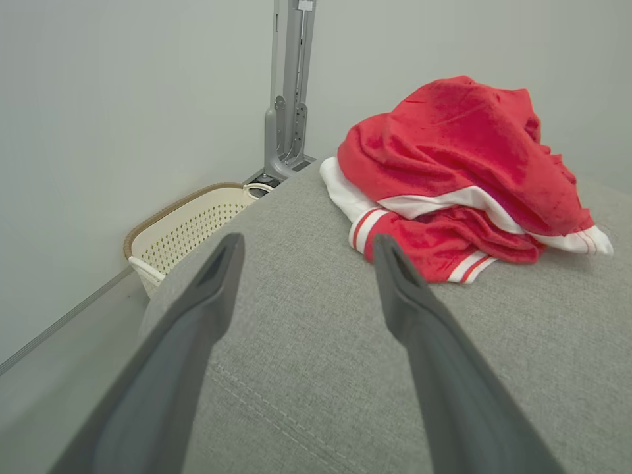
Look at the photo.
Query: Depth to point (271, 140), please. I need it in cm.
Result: 87.0 cm
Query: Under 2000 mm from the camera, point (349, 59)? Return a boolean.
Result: true
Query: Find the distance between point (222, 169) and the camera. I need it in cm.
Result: 75.1 cm
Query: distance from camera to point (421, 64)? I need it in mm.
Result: 741 mm
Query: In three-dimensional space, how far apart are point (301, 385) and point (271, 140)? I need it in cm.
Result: 77.3 cm
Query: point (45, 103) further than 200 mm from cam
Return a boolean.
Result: true
